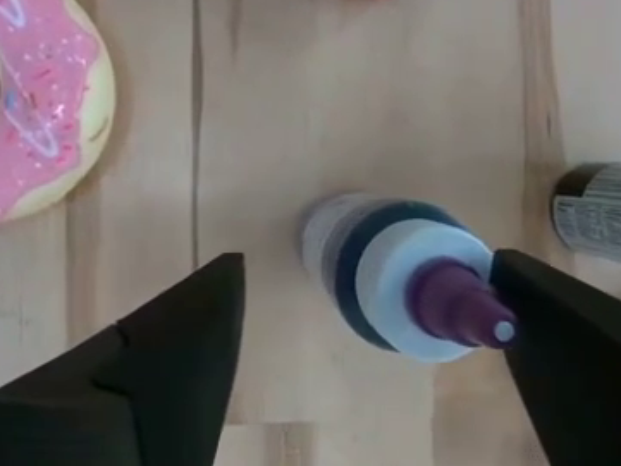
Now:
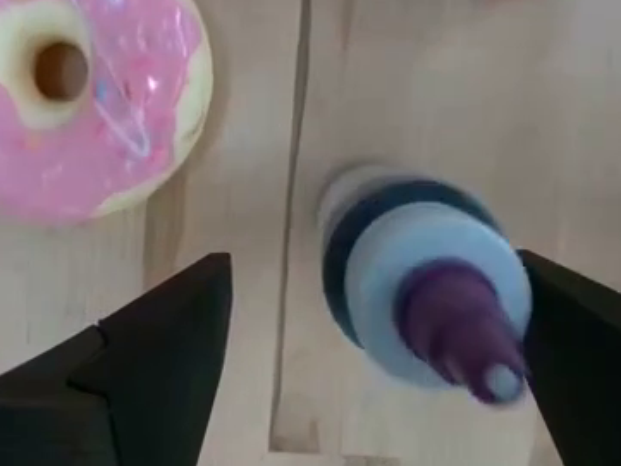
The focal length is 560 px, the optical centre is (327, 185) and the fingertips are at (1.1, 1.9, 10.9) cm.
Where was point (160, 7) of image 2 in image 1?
[60, 28]
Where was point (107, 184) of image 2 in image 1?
[21, 183]
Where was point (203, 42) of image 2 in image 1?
[103, 57]
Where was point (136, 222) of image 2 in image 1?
[57, 225]
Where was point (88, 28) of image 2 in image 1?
out of view
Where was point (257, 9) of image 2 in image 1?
[152, 27]
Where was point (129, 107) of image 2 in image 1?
[36, 114]
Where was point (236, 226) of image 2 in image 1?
[148, 221]
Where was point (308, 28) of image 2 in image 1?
[200, 41]
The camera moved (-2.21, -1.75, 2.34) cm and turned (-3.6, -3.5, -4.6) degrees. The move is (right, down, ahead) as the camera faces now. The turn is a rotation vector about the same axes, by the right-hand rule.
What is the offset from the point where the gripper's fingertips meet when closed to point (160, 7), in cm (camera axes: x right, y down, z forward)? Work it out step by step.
Match in image 1: (60, 28)
Lens distortion: small
Corrected for the turn = (60, 28) rotated by (3.6, 3.5, 4.6) degrees = (110, -26)
Shift in x = 110 - 160 = -50 px
Pixels from centre = 110 - 327 = -217 px
Depth = (focal length * move right - pixels from centre * move ahead) / shift = (560 * (-2.21) - (-217) * 2.34) / (-50) = (-1237.6 - (-507.78)) / (-50) = -729.82 / (-50) = 14.6 cm
Right of the camera = (x - centre x) * depth / focal length = (160 - 327) * 14.6 / 560 = -4.4 cm
Down from the camera = (y - centre y) * depth / focal length = (7 - 185) * 14.6 / 560 = -4.6 cm
Offset = (right, down, depth) - fingertips = (-4.4, -4.6, 14.6) - (1.1, 1.9, 10.9) = (-5.5, -6.5, 3.7) cm
Between the fingers? no
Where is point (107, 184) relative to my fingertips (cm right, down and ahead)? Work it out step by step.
Match in image 1: (21, 183)
Lens distortion: small
Corrected for the turn = (21, 183) rotated by (3.6, 3.5, 4.6) degrees = (66, 126)
Shift in y = 126 - 184 = -58 px
Pixels from centre = 126 - 185 = -59 px
Depth = (focal length * move down - pixels from centre * move ahead) / shift = (560 * (-1.75) - (-59) * 2.34) / (-58) = (-980 - (-138.06)) / (-58) = -841.94 / (-58) = 14.5 cm
Right of the camera = (x - centre x) * depth / focal length = (107 - 327) * 14.5 / 560 = -5.7 cm
Down from the camera = (y - centre y) * depth / focal length = (184 - 185) * 14.5 / 560 = 0.0 cm
Offset = (right, down, depth) - fingertips = (-5.7, 0.0, 14.5) - (1.1, 1.9, 10.9) = (-6.8, -1.9, 3.6) cm
Between the fingers? no
